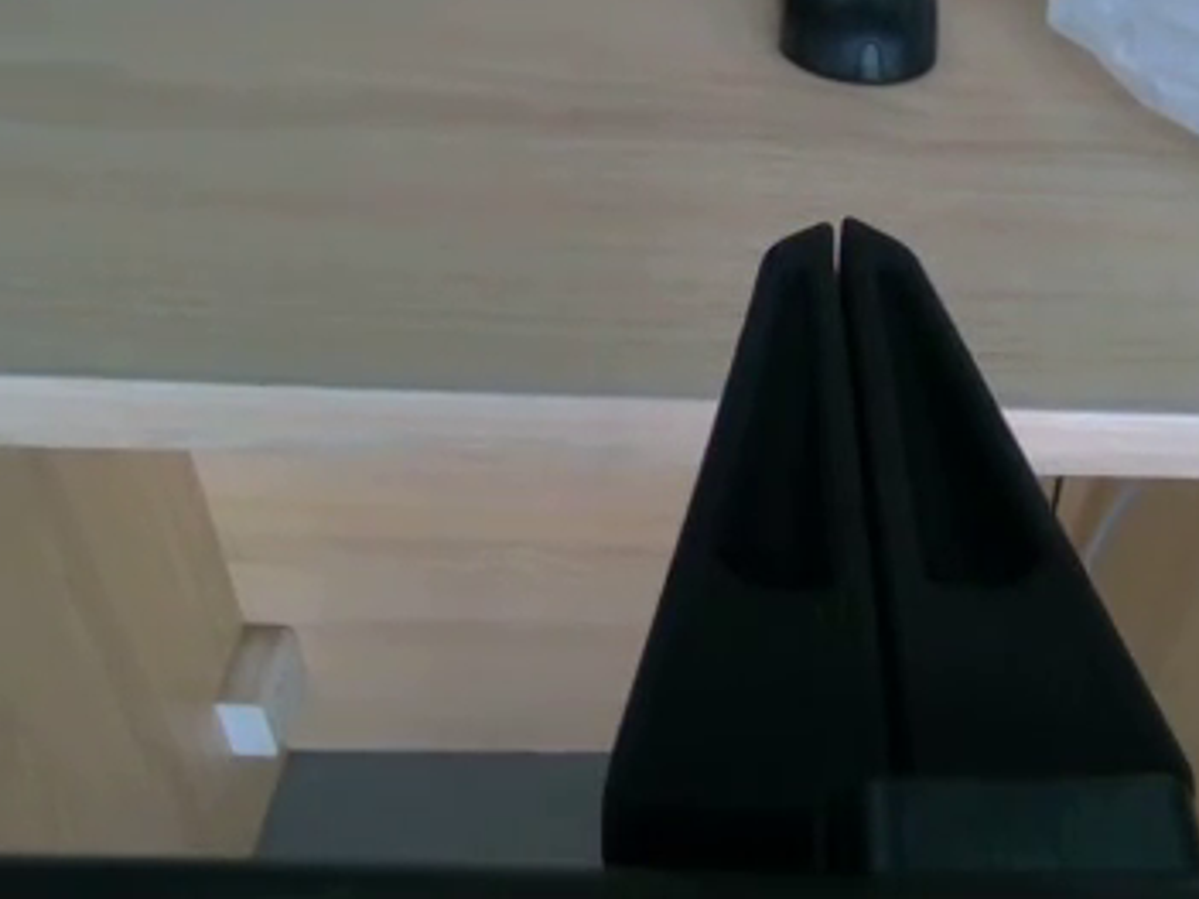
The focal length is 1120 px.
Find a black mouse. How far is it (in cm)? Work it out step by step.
Position in the image: (862, 8)
Edges: (783, 3), (934, 3)
Size in the image = 934 - 783 = 151 px
Real size ≈ 4.8 cm
Depth = focal length · real size / size in the image = 1120 · 4.8 / 151 = 35.6 cm
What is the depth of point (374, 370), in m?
0.224
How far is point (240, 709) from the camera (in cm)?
95.4
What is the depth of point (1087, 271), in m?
0.268
